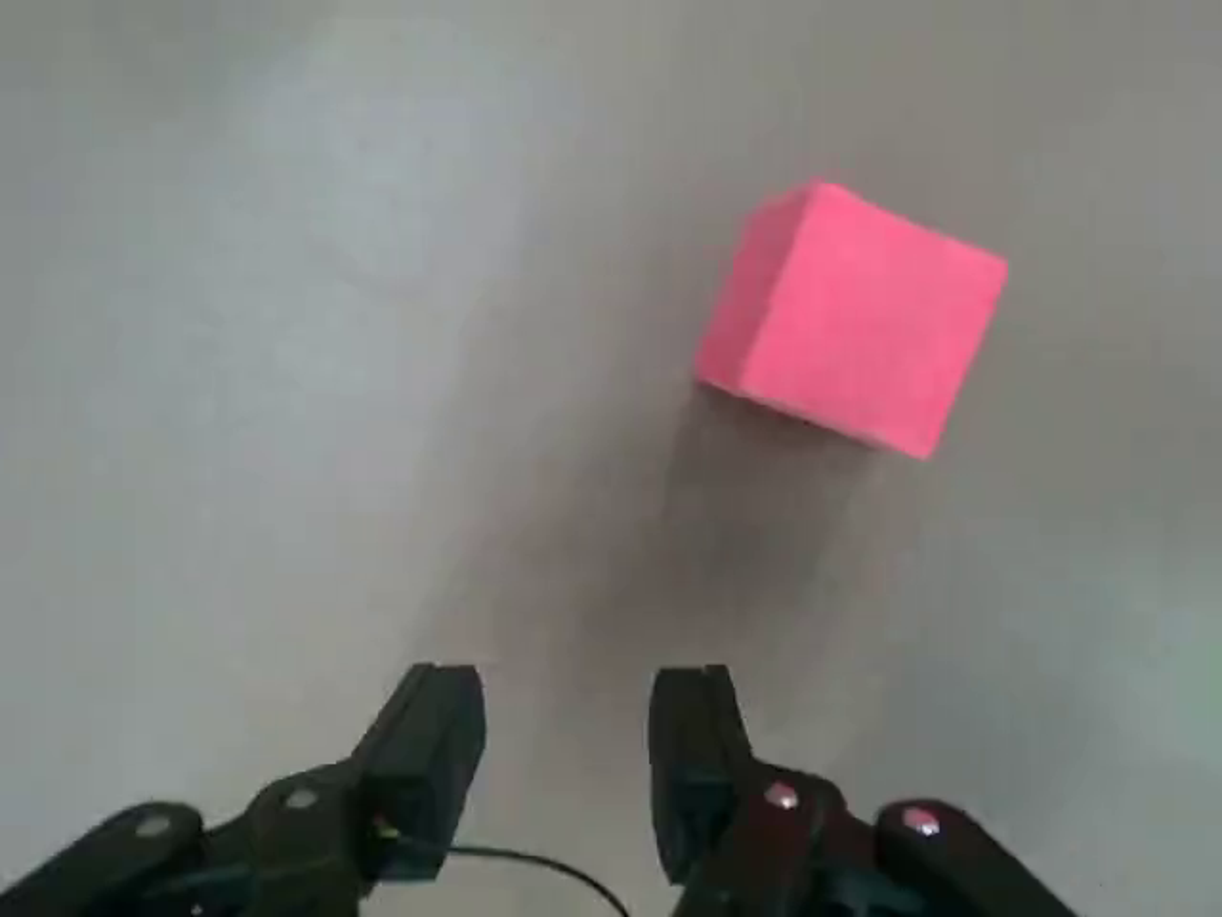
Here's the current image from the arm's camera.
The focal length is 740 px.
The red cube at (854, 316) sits 20.1cm from the camera.
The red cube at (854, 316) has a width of 7.8cm.
